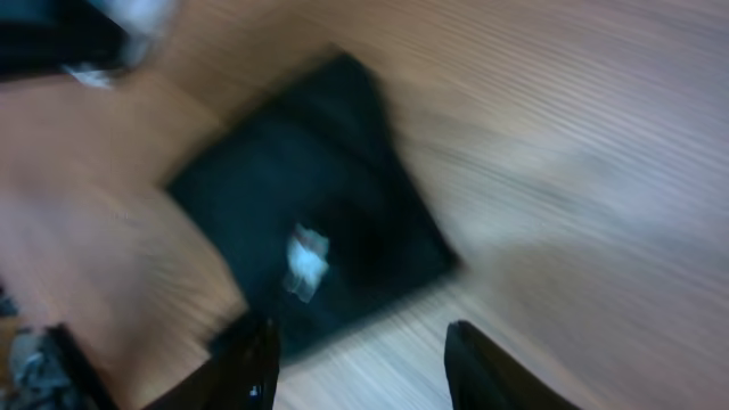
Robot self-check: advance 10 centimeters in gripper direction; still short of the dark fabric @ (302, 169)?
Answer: yes
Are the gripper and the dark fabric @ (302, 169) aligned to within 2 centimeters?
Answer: no
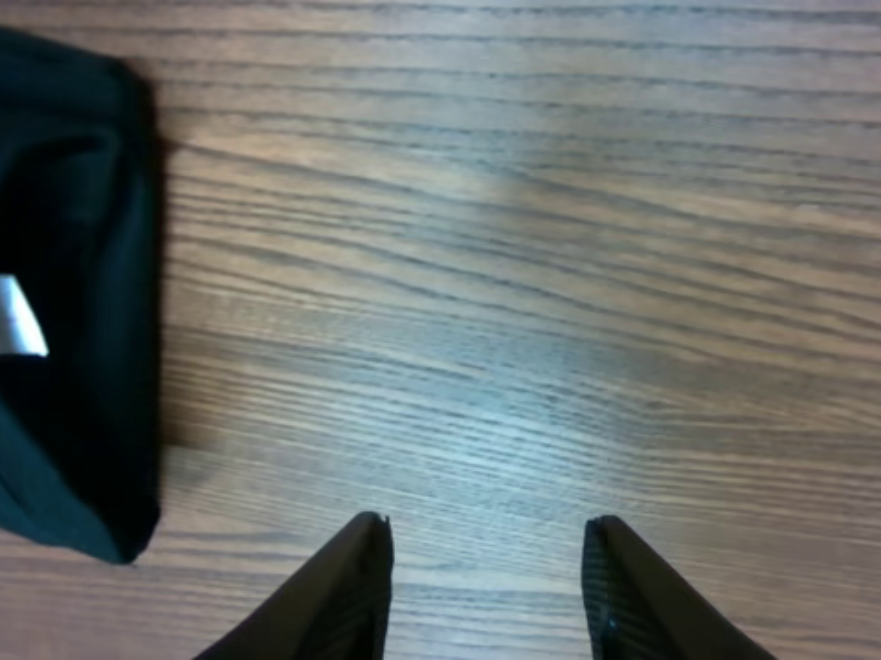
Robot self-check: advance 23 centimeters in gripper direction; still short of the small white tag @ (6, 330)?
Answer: no
